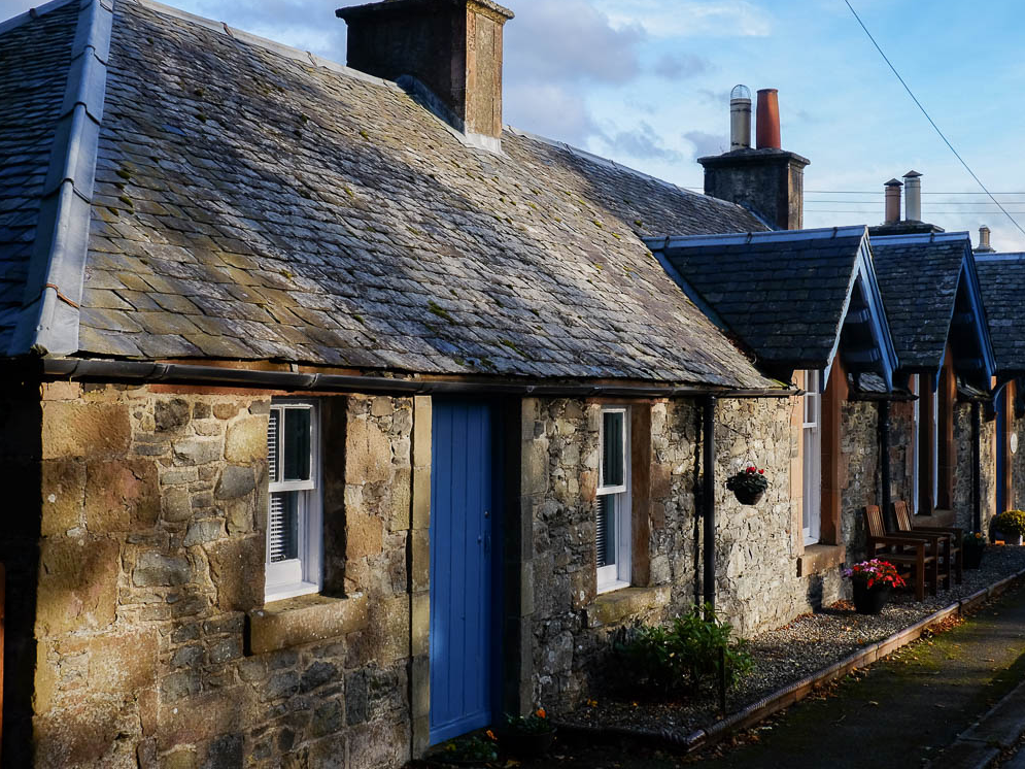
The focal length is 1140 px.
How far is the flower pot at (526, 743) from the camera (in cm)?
784.0
